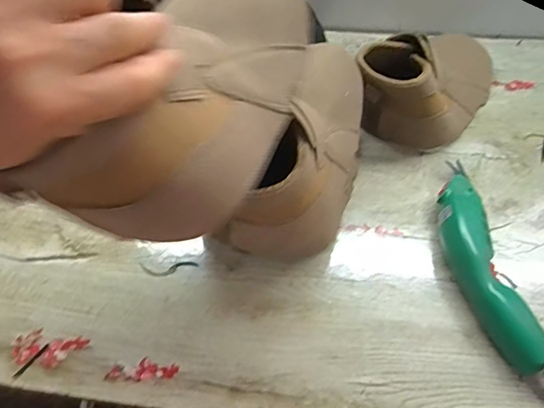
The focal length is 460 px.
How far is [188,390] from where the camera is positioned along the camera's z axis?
1.391 ft

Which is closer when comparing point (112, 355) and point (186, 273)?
point (112, 355)

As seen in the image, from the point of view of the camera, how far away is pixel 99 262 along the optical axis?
51.0cm

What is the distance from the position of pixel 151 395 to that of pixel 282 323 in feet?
0.460

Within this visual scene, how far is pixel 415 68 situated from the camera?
0.561 meters

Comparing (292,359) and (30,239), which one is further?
(30,239)

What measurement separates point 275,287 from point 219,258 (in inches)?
2.85

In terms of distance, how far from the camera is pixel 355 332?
45.6cm

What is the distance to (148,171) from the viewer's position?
0.759ft

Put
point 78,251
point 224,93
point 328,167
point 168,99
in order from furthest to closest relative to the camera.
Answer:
point 78,251 → point 328,167 → point 224,93 → point 168,99

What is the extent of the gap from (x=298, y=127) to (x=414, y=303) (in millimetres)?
237

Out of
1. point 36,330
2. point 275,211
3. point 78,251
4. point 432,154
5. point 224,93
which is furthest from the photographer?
point 432,154

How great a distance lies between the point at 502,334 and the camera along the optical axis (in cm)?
43.2

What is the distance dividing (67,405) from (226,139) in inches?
28.82

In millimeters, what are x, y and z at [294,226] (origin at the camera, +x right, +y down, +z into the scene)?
(19, 19, 395)

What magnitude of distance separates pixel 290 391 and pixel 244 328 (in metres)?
0.075

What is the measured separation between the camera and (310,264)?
1.656 ft

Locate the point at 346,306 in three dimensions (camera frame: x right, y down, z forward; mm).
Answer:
(77, 106, 472)

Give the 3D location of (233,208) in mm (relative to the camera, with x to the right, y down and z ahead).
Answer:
(-23, 3, 276)

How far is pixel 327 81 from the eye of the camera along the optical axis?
473 millimetres

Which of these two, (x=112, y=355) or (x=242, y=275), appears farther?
(x=242, y=275)

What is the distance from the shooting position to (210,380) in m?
0.431

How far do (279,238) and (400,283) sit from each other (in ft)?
0.530
